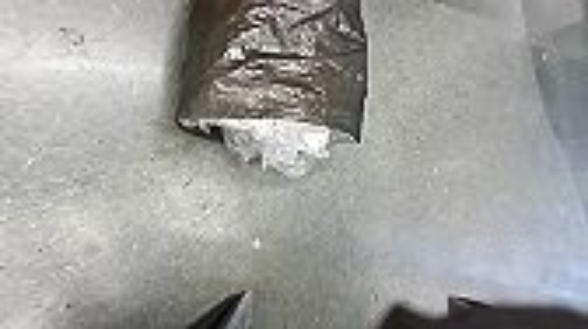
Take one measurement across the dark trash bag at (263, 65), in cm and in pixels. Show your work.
True size ≈ 26.3 cm
Opposite edges: (185, 62), (364, 70)
Size in the image = sqrt((364 - 185)^2 + (70 - 62)^2) = 179 px
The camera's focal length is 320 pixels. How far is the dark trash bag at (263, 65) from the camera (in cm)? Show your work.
Distance from the camera = focal length * true size / size in the image = 320 * 26.3 / 179 = 47.0 cm
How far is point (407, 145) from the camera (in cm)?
86.4
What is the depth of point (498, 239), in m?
1.130
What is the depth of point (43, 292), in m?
0.430
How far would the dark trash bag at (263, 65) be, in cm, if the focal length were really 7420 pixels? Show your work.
Distance from the camera = focal length * true size / size in the image = 7420 * 26.3 / 179 = 1090.2 cm
